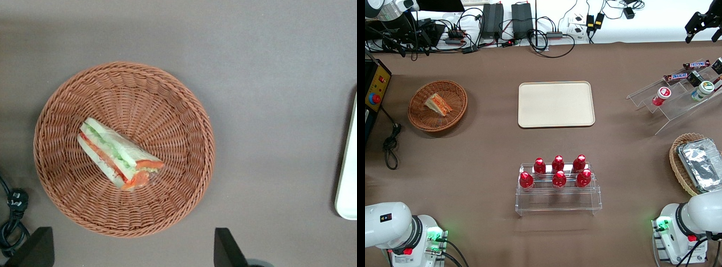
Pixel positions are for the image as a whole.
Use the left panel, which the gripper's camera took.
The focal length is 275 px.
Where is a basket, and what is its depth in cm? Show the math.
Pixel: (56, 175)
Opposite edges: (34, 149), (214, 149)
Span in pixels = 214 - 34 = 180 px
Physical span ~ 29.3 cm
Distance from the camera = focal length * physical span / span in pixels = 275 * 29.3 / 180 = 44.8 cm
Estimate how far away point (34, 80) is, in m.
0.470
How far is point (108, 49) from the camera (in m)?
0.460
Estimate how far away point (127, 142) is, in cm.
43.4
